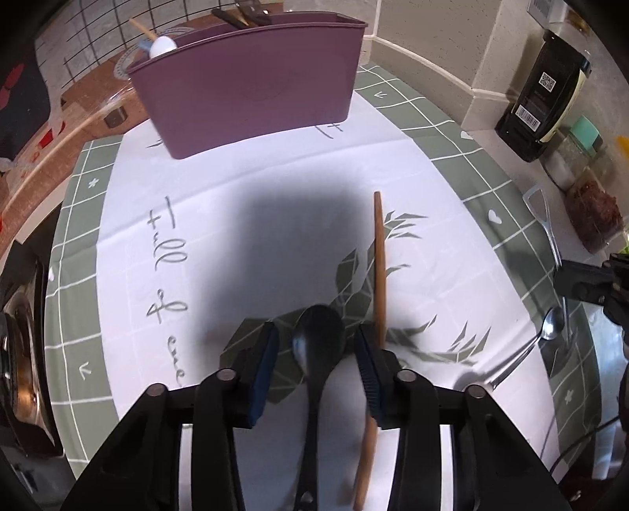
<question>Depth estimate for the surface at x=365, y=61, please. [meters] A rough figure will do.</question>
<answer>~0.27 meters</answer>
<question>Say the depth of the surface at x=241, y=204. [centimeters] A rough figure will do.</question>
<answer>~16 centimeters</answer>
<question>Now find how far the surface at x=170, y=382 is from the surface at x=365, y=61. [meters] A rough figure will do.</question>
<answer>~0.44 meters</answer>
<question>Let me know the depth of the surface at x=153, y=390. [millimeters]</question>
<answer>~63 millimeters</answer>
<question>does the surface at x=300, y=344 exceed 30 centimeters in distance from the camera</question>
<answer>no</answer>
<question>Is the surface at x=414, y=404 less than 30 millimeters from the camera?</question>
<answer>no</answer>
